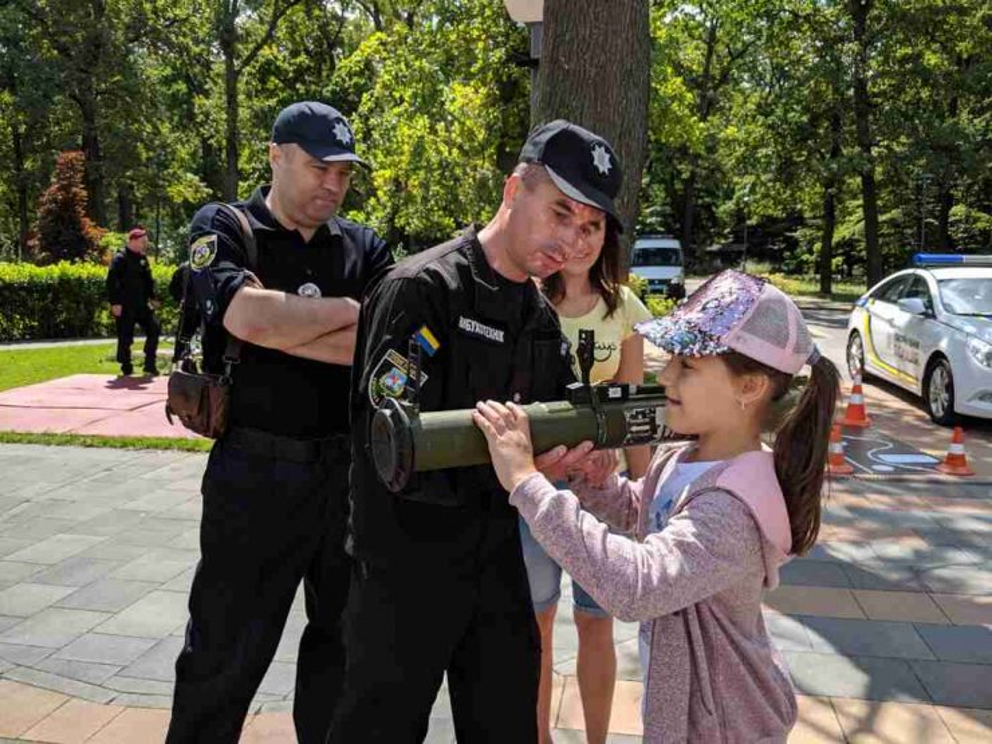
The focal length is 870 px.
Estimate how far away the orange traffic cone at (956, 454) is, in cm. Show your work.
Opposite edges: (955, 426), (966, 475)
True span: about 39.7 cm
Span in pixels = sqrt((966 - 955)^2 + (475 - 426)^2) = 50 px
Depth = focal length * true span / span in pixels = 870 * 39.7 / 50 = 690.8 cm
